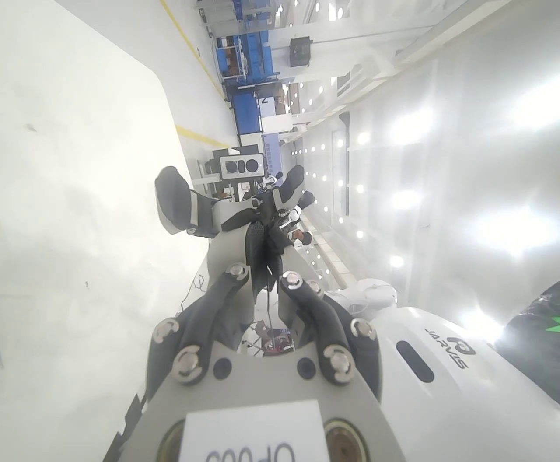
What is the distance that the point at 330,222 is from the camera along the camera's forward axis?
6792mm

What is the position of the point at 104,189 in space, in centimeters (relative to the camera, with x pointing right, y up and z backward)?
(-28.0, 6.8, -33.2)

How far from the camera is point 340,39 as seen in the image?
4.270 meters

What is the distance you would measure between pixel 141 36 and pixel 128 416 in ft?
8.529

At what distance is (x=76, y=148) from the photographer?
11.48 inches

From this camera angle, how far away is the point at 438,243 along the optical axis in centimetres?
359.5

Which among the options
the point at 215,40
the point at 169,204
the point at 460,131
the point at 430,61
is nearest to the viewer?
the point at 169,204

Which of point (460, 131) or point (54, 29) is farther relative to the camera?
point (460, 131)

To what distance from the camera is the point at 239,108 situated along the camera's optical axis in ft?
17.318

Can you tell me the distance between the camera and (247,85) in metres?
4.986

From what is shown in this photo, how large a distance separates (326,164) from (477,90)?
383.6cm

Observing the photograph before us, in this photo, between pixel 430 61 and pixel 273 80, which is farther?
pixel 273 80

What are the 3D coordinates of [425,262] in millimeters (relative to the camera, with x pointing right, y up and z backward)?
(3100, -652, -3886)

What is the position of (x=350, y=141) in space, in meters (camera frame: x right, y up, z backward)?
(2.332, 2.534, -5.594)

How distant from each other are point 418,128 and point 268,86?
369.9 centimetres

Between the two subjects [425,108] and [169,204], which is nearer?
[169,204]

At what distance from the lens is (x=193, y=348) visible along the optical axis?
0.203 ft

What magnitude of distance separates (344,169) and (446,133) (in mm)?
2871

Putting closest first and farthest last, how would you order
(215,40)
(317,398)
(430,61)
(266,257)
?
(317,398), (266,257), (430,61), (215,40)

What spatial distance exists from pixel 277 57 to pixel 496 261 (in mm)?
5749

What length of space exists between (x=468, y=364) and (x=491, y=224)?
12.676 ft

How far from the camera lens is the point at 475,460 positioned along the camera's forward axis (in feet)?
0.769

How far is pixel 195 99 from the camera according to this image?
283.1 centimetres
